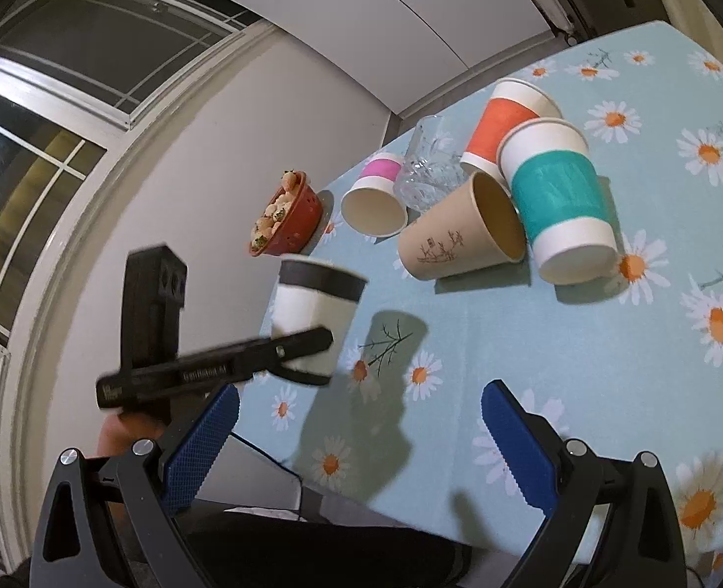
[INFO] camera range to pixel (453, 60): 44 inches
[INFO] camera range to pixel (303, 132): 42 inches
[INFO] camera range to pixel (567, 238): 5 inches
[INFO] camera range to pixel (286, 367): 8 inches
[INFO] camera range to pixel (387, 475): 8 inches
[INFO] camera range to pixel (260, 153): 36 inches
